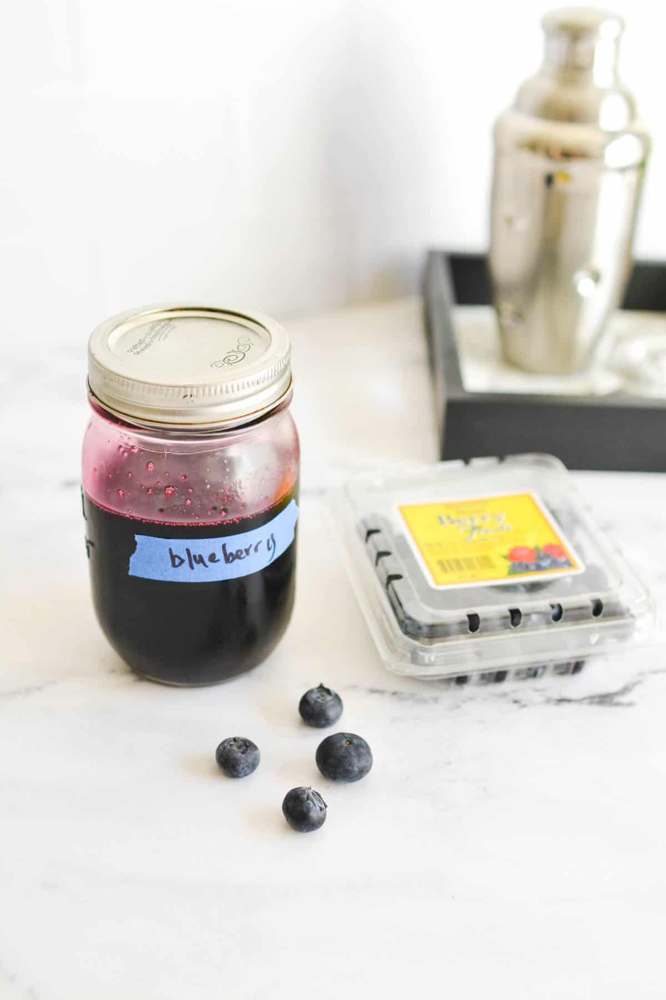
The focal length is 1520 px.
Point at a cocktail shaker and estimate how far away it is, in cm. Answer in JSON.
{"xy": [564, 197], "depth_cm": 77.9}
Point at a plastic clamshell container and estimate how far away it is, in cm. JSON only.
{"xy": [485, 586], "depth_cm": 62.1}
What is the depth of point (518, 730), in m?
0.594
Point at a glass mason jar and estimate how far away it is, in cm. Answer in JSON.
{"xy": [191, 489], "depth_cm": 55.3}
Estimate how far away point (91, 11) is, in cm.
77.0
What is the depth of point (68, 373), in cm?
84.6
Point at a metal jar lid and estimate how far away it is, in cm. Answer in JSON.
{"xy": [188, 365], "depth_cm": 54.3}
